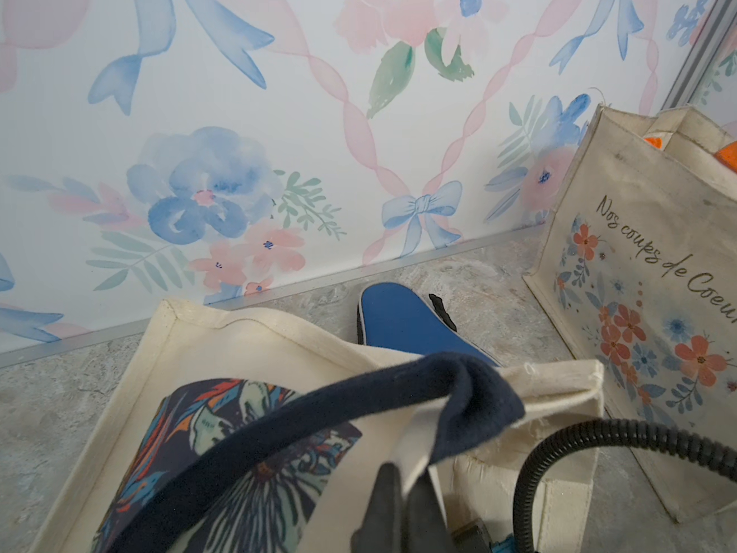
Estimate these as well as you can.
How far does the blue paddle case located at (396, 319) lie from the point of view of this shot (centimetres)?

46.7 centimetres.

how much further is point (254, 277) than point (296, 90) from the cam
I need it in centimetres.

12.8 centimetres.

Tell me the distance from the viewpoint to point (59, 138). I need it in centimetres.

37.4 centimetres.

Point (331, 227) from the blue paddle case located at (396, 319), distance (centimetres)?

16.5 centimetres.

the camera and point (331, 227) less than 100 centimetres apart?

Yes.

